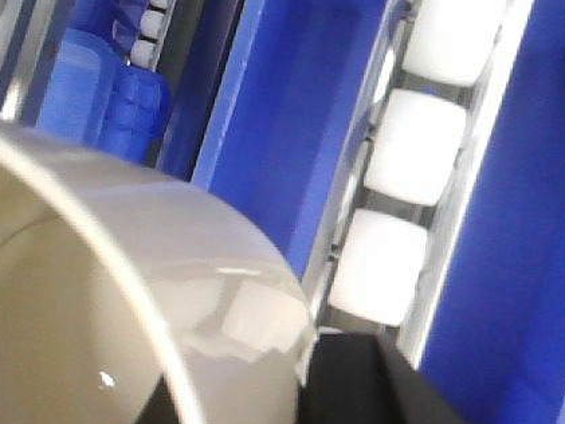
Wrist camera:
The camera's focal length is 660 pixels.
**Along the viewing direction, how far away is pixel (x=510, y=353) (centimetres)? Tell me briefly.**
Seen from the camera, pixel (x=510, y=353) lies at a depth of 67.8 cm.

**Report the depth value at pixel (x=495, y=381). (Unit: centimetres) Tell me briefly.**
The range from the camera to pixel (x=495, y=381) is 68.1 cm.

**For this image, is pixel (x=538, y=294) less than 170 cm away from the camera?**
yes

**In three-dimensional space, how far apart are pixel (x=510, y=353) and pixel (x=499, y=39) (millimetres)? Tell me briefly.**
The vector from pixel (x=510, y=353) to pixel (x=499, y=39) has a length of 544 mm.

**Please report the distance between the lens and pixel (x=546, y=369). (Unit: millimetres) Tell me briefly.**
Relative to the camera, pixel (x=546, y=369) sits at a depth of 578 mm.

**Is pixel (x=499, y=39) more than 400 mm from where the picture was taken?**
no

